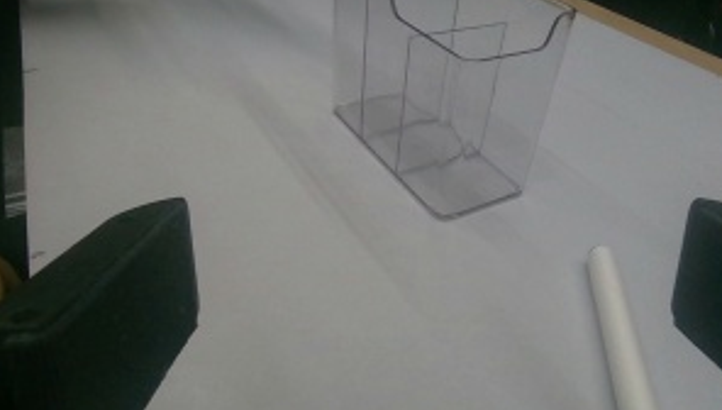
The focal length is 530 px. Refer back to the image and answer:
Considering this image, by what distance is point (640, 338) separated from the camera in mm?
217

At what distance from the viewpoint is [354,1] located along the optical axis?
274 mm

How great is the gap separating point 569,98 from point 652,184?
0.10 metres

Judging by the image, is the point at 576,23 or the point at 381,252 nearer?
the point at 381,252

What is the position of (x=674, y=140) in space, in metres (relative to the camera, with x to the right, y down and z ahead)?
(0.210, -0.043, 0.346)

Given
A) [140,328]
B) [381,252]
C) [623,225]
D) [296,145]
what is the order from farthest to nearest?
[296,145] > [623,225] > [381,252] > [140,328]

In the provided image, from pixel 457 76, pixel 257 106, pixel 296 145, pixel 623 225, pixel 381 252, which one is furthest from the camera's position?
pixel 257 106

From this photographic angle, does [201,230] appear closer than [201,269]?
No

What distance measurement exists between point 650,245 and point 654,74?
0.23m

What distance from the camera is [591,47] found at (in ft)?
1.53

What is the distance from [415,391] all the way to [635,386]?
3.09 inches

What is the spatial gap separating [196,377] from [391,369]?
7.0cm

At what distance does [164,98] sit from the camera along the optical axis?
1.131ft

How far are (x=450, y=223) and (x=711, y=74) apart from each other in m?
0.33

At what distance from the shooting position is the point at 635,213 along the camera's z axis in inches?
11.09

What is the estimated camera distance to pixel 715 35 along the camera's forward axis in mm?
1876

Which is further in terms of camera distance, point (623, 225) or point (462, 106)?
point (623, 225)

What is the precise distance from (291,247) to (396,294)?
0.176 ft

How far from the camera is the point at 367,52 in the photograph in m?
0.28

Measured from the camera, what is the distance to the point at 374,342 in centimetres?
20.8

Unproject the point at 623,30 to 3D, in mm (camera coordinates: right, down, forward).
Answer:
(274, -182, 536)

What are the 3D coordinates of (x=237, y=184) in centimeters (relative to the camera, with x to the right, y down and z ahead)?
(-6.4, -1.1, 28.0)

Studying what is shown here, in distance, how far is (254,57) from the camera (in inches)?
15.83
